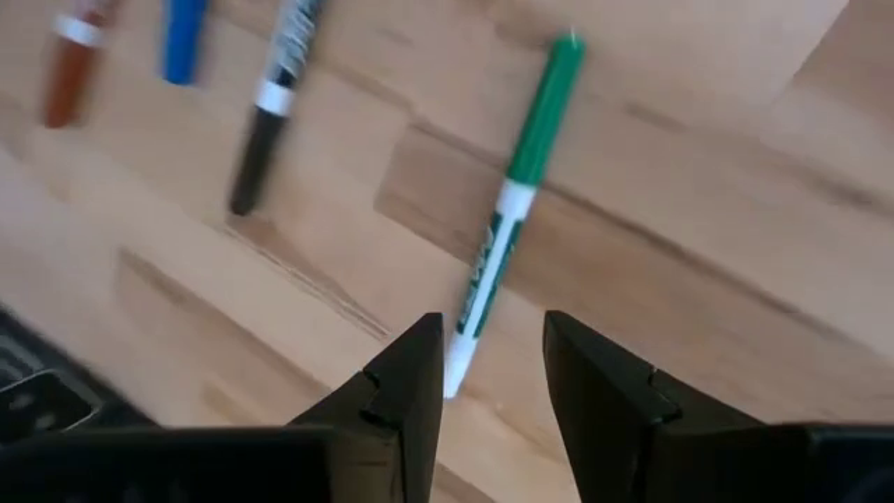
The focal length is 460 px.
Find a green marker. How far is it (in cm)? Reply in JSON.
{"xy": [525, 173], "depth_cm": 14.9}
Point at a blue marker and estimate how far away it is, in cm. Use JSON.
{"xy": [185, 32], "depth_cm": 17.7}
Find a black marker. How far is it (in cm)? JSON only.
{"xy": [274, 113], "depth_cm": 17.2}
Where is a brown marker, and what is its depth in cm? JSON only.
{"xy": [81, 25], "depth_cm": 19.1}
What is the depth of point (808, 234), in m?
0.135
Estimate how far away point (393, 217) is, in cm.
17.7
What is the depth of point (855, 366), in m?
0.140
